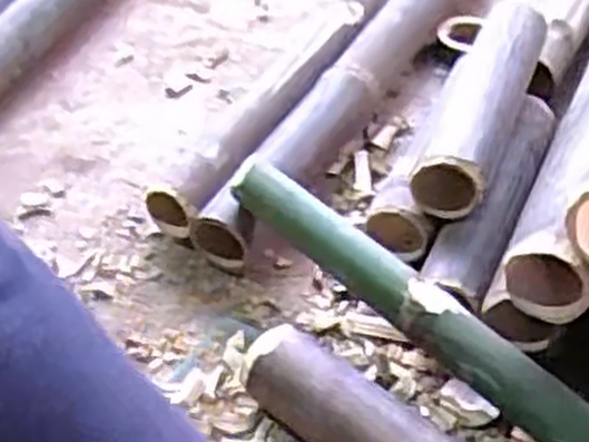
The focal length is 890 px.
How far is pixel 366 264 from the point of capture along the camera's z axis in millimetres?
645

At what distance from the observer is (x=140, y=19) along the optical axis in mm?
1006

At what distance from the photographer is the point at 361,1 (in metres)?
0.97

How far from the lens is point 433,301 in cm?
61.2

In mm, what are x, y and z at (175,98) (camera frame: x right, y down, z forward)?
(-115, -118, 913)

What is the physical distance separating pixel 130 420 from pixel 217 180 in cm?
52.4

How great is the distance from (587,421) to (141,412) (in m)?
0.40

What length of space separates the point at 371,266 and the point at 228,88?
342 millimetres

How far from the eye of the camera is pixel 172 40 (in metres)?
0.98

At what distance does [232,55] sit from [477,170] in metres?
0.38

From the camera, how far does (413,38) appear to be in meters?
0.96

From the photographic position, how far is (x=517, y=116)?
756 millimetres

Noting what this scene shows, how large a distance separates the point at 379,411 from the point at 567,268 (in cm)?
15.2

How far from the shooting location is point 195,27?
1.00m

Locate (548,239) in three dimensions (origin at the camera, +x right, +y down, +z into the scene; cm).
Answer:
(16.2, 1.2, 55.6)

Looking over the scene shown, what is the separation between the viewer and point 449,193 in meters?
0.69

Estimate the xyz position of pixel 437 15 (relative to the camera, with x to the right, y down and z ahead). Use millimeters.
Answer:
(155, -220, 981)
